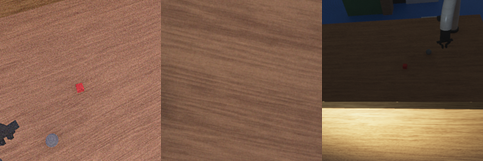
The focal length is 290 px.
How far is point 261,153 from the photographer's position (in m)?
0.232

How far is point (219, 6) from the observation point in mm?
225

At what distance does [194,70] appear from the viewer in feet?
0.749

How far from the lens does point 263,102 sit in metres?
0.230
